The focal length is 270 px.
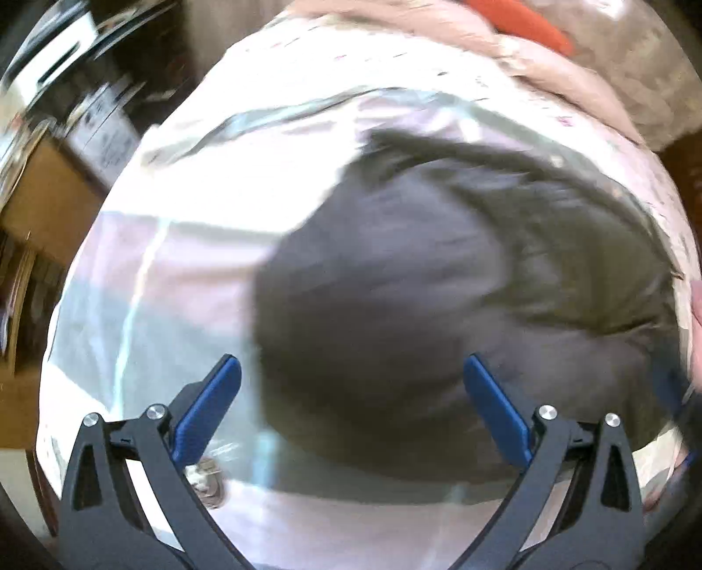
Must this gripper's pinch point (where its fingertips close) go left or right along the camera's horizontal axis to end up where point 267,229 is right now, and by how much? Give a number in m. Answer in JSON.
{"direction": "left", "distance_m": 0.085}

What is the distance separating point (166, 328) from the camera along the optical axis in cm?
23.1

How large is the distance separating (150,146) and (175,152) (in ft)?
0.268

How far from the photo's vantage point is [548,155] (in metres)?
0.342

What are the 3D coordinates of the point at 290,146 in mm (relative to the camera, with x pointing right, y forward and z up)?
(-75, 302, 168)

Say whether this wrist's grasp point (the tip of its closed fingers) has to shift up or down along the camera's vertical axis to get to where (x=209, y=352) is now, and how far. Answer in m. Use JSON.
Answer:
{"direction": "down", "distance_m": 0.034}

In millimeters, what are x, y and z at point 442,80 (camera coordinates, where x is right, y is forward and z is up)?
(170, 377, 370)

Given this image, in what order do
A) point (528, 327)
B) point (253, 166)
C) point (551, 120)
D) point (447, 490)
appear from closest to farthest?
point (447, 490) < point (528, 327) < point (253, 166) < point (551, 120)

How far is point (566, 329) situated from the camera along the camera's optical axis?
0.226m

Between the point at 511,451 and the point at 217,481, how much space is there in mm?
266

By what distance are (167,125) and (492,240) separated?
19.70 inches

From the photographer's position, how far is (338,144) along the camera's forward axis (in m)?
0.303

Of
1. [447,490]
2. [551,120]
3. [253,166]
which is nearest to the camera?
[447,490]

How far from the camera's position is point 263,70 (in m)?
0.373

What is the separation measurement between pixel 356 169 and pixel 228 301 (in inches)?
7.65

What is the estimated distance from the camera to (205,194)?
279 millimetres

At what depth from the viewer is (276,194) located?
27.8cm

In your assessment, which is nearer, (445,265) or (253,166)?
(445,265)

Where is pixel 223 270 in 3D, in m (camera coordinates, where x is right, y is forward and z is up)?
(-0.128, 0.250, 0.010)

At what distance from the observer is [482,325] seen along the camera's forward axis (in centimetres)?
22.1

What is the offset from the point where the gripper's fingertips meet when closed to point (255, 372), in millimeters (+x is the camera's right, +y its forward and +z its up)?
(-84, 88, -46)

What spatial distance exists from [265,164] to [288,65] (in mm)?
274

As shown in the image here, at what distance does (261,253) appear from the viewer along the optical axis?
0.255 metres

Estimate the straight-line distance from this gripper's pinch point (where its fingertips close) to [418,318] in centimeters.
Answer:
10.4

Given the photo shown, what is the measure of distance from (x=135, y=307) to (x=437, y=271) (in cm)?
32.5

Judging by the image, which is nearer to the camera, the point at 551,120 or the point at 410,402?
the point at 410,402

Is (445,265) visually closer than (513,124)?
Yes
